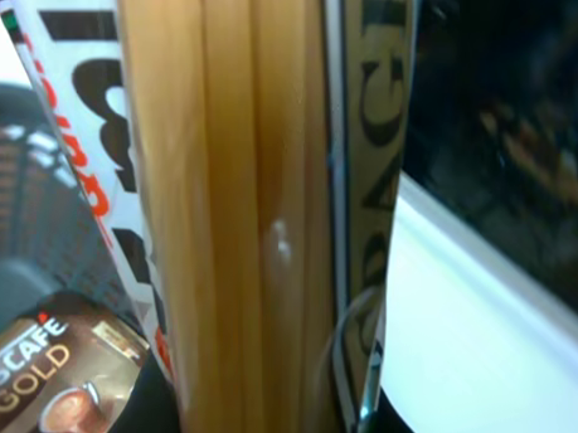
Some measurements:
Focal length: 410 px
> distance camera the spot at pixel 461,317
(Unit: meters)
Around 0.494 m.
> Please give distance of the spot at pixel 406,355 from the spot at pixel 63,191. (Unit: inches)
Around 18.3 in.
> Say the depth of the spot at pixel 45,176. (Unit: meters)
Around 0.441 m.
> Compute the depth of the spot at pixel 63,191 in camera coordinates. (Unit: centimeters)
Around 44.7 cm.
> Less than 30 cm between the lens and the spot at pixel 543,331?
No.
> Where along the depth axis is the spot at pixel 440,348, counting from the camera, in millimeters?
Around 516 mm.
